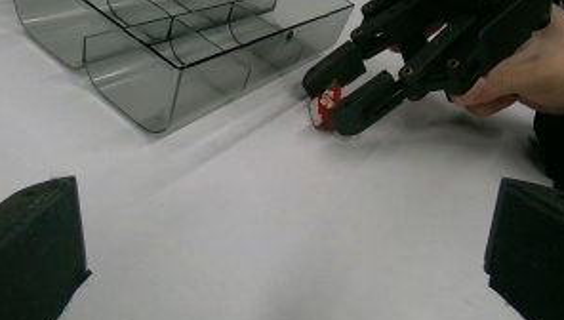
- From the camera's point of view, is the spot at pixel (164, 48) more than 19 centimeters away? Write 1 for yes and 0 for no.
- 1
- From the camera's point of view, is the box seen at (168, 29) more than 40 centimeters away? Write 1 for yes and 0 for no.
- 0
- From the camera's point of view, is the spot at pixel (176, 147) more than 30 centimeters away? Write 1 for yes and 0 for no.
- 0
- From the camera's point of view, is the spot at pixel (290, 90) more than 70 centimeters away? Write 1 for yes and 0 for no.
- 0
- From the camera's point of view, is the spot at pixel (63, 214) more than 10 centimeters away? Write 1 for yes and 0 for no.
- 0
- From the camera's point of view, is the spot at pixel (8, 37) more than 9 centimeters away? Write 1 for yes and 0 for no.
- 1
